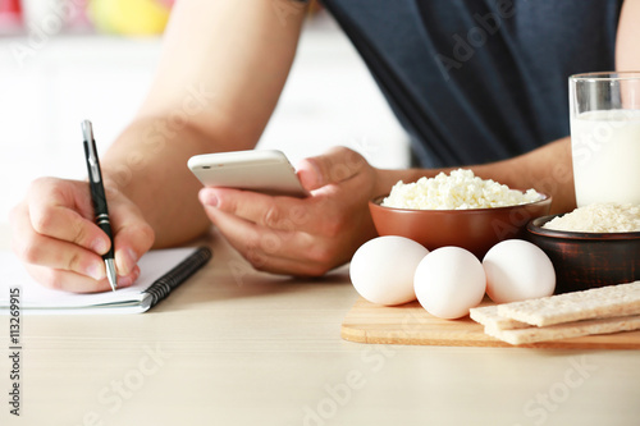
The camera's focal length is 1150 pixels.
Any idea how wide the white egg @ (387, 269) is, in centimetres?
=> Somewhere near 5.3 centimetres.
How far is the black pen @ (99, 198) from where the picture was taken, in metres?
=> It's about 0.927 metres away.
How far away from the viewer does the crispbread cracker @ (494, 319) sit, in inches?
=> I'd say 29.5 inches.
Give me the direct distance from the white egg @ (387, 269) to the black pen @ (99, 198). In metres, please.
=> It comes to 0.257 metres.
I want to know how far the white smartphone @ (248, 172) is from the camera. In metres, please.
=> Depth: 0.885 metres.
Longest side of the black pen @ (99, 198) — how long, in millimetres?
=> My estimate is 139 millimetres.
